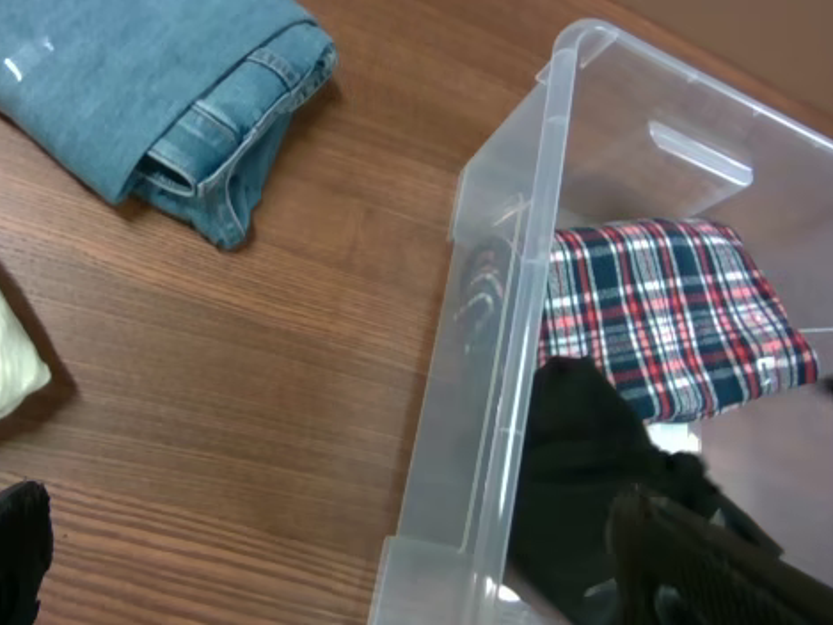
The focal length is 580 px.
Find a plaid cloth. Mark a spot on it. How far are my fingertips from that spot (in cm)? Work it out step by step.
Where the fingertips would meet: at (327, 511), depth ~ 9.5 cm
Plaid cloth: at (661, 302), depth ~ 37.0 cm
Forward = object depth - fingertip depth = 37.0 - 9.5 = 27.5 cm
Right of the fingertips ~ 21.3 cm
Down from the fingertips ~ -3.7 cm
Straight-line distance = sqrt(forward**2 + right**2 + down**2) = sqrt(27.5**2 + 21.3**2 + (-3.7)**2) = 35.0 cm
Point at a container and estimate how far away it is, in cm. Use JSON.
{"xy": [634, 139], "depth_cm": 34.9}
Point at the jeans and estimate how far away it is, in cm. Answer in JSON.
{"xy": [151, 77], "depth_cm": 32.2}
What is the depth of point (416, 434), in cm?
37.6
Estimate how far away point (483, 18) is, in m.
0.471
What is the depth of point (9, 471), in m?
0.305
